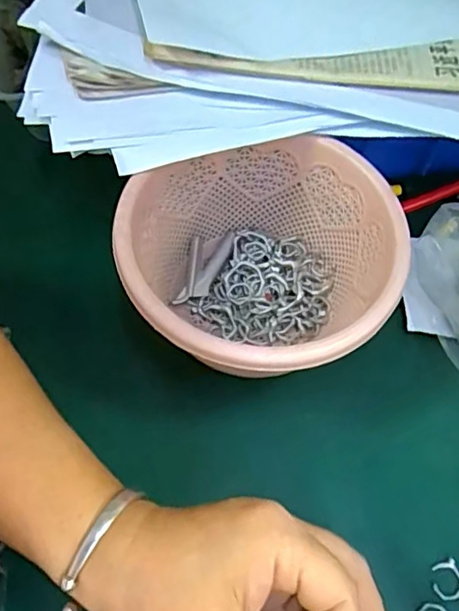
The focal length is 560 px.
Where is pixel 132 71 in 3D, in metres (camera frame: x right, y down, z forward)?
(-0.054, -0.131, 0.315)

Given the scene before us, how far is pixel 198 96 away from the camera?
319mm

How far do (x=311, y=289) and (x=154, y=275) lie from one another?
0.327 ft

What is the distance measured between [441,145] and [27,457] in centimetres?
33.8

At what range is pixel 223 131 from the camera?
0.30 metres

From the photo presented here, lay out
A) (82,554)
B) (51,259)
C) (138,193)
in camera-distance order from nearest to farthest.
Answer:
1. (82,554)
2. (138,193)
3. (51,259)

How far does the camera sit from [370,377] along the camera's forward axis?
34.0cm

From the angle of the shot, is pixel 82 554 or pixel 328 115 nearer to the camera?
pixel 82 554

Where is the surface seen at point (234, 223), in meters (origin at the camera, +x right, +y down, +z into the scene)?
(0.003, -0.055, 0.374)

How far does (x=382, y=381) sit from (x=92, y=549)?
200mm

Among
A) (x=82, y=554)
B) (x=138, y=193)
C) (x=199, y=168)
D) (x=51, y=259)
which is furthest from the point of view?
(x=51, y=259)

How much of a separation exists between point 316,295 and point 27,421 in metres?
0.19

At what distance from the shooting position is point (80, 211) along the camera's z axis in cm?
38.4

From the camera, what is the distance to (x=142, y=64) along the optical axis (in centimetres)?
31.7

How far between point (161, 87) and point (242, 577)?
25.5 centimetres

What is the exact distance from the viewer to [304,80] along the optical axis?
0.32 m

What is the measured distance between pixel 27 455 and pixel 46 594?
0.10m

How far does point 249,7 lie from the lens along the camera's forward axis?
38.6cm

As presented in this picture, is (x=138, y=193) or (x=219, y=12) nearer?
(x=138, y=193)

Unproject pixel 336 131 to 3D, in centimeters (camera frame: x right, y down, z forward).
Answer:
(6.0, -9.8, 31.2)

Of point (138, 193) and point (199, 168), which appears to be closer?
point (138, 193)

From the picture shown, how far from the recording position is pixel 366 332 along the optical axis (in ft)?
0.86

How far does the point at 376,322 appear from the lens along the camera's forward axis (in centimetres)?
26.4
